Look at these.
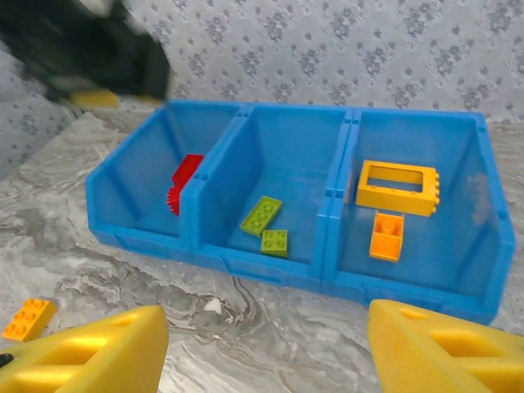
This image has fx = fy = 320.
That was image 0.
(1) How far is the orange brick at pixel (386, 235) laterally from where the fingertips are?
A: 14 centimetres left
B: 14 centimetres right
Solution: B
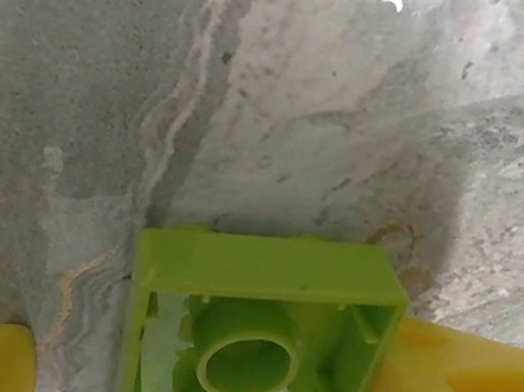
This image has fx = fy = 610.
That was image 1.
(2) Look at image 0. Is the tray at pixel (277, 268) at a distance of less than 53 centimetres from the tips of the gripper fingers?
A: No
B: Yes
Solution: B
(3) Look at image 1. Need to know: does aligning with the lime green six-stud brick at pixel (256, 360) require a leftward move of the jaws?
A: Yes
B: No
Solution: B
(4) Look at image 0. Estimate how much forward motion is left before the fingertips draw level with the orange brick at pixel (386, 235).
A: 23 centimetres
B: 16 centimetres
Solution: A
